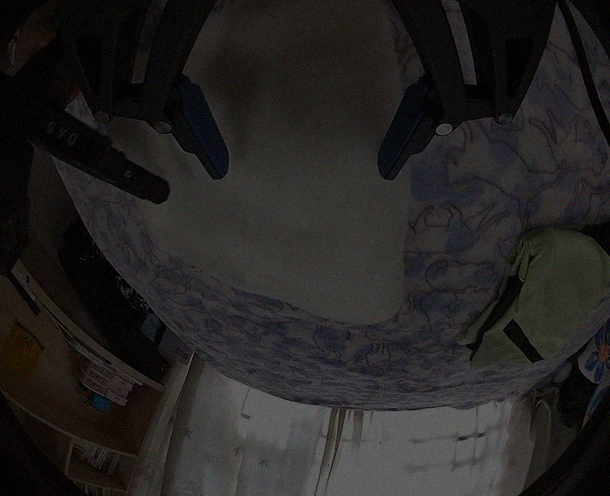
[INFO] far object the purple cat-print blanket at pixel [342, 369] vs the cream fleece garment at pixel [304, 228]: The purple cat-print blanket.
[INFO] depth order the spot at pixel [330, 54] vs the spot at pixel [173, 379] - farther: The spot at pixel [173, 379].
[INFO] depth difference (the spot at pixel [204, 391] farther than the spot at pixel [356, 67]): 79.3 cm.
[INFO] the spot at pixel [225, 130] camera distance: 12.9 cm.
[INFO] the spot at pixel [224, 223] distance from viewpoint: 20.1 cm.
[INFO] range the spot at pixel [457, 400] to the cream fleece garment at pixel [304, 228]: 101.2 cm.
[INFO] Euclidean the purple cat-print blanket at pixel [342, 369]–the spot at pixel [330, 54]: 56.2 cm.
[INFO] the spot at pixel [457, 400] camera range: 62.3 cm.
